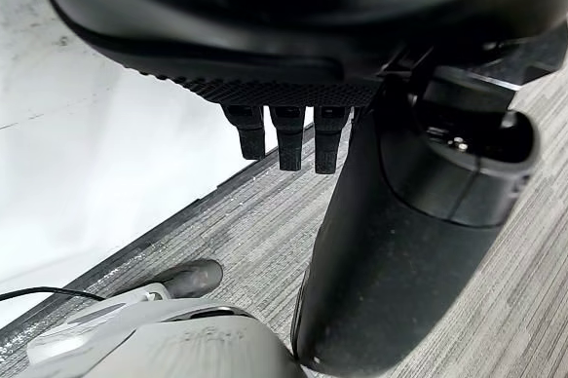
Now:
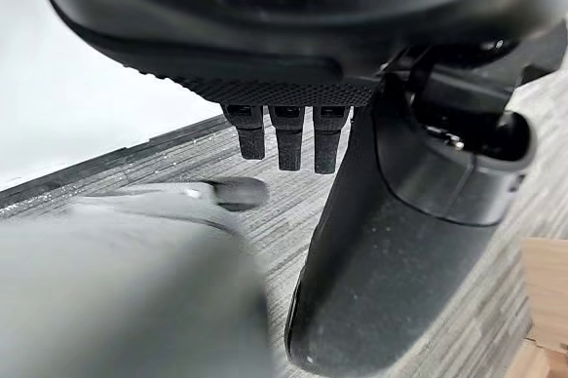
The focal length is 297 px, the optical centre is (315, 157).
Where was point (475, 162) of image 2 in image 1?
on the gripper
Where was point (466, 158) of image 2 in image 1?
on the gripper
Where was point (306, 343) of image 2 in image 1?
on the gripper
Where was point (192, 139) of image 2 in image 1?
[252, 177]
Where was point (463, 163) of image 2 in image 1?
on the gripper
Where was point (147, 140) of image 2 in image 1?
[215, 188]
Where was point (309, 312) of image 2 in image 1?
on the gripper
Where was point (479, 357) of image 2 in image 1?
out of view
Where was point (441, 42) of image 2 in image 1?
on the gripper
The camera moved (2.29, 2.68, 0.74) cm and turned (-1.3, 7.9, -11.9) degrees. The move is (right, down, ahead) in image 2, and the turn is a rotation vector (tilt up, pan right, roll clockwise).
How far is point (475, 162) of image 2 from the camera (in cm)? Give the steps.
Match in image 1: it moves with the camera, so can't triangulate
Estimated depth ≈ 5.1 cm
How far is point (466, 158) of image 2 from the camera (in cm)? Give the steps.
Match in image 1: it moves with the camera, so can't triangulate
Estimated depth ≈ 5.1 cm
